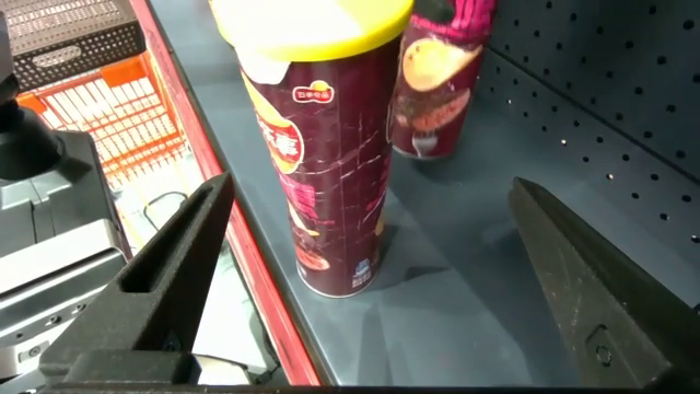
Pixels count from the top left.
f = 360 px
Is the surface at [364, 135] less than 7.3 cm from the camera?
no
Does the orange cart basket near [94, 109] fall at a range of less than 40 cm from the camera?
no
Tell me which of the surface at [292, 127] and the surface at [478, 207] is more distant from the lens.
The surface at [478, 207] lies farther out.
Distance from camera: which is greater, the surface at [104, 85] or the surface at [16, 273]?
The surface at [104, 85] is the more distant one.
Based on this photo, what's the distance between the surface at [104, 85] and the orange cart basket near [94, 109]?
It comes to 6.0 cm.
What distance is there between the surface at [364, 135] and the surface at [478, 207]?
About 21.1 cm, straight-line.
